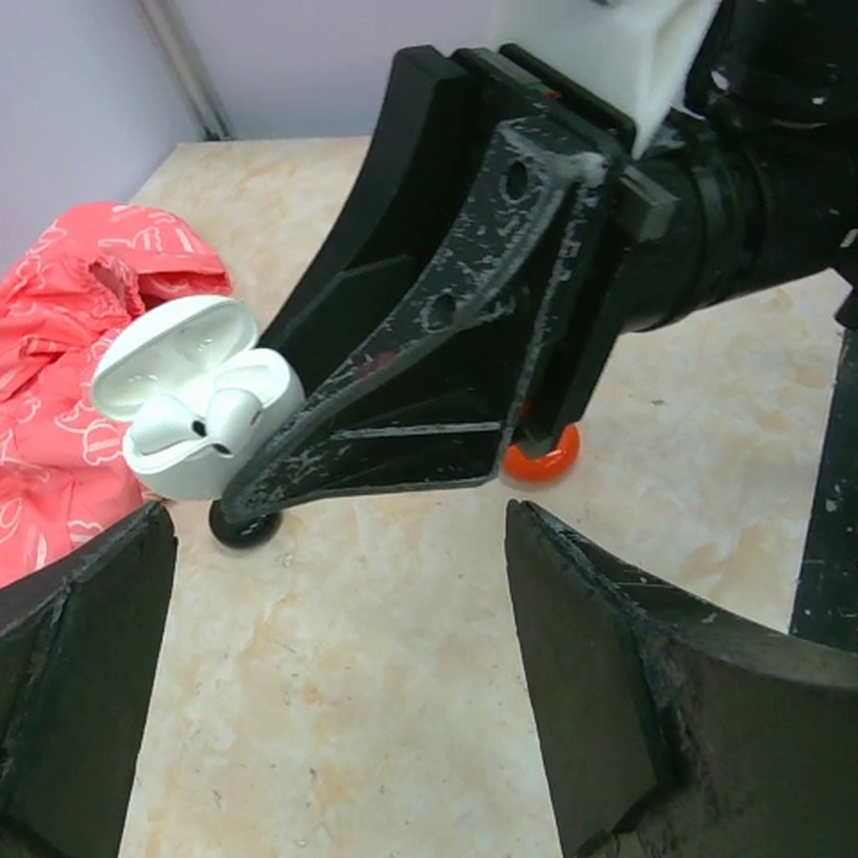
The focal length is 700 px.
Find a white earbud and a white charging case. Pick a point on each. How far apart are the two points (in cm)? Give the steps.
White earbud: pixel (233, 410), depth ≈ 17.2 cm
White charging case: pixel (190, 349), depth ≈ 18.1 cm
Gap in the image plane ≈ 2.0 cm
Depth gap = 18.1 − 17.2 = 0.9 cm
Straight-line distance = √(gap in the image plane² + depth gap²) = √(2.0² + 0.9²) = 2.2 cm
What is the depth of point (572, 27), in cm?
15.1
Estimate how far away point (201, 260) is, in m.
0.621
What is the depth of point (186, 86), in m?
0.841
